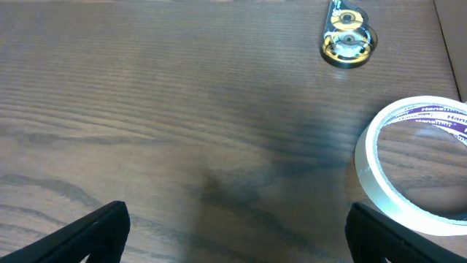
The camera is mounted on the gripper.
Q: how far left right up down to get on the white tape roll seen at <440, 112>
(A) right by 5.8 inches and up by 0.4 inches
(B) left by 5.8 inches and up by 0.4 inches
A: A
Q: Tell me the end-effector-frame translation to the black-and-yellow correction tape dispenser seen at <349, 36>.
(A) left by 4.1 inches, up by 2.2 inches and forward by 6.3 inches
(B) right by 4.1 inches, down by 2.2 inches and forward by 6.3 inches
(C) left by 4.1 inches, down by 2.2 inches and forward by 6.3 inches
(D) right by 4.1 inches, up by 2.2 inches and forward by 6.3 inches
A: D
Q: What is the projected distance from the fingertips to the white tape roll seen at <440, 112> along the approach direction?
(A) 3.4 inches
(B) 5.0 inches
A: A
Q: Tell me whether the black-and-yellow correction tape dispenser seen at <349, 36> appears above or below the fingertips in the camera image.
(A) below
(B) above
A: B
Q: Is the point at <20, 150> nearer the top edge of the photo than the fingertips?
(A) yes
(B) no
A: A
